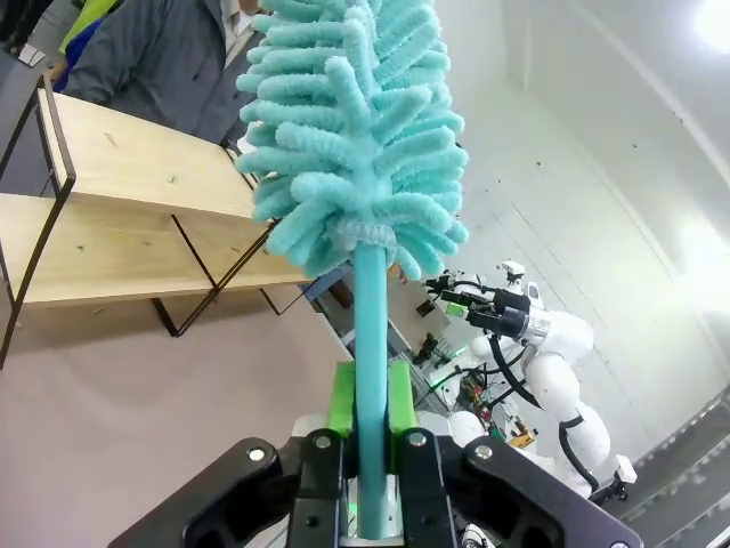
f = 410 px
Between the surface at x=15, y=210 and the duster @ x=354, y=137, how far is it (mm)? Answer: About 599 millimeters.
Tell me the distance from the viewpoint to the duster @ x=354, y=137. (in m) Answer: About 0.115 meters.
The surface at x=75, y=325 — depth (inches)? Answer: About 23.3 inches.
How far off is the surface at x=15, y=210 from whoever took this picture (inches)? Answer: About 17.1 inches.
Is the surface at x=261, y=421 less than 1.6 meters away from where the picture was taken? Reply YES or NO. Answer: YES.
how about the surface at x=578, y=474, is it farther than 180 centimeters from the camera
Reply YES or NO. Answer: NO.
